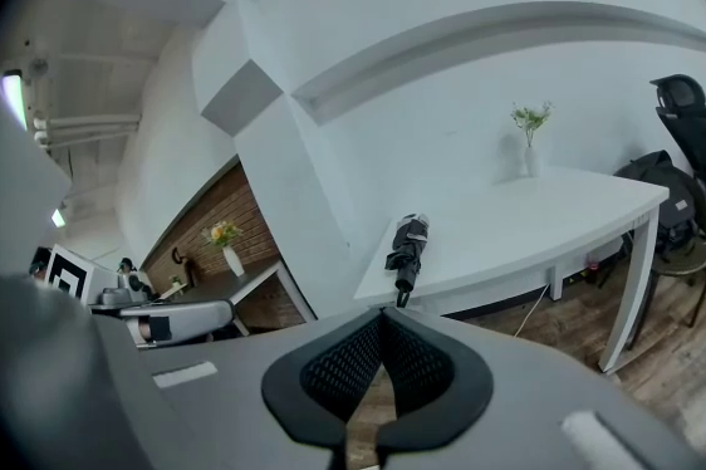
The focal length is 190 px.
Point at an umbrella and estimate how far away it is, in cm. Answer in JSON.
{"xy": [407, 251], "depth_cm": 39.5}
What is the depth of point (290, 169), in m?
0.80
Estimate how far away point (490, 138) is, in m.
0.75
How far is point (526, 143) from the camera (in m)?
0.72
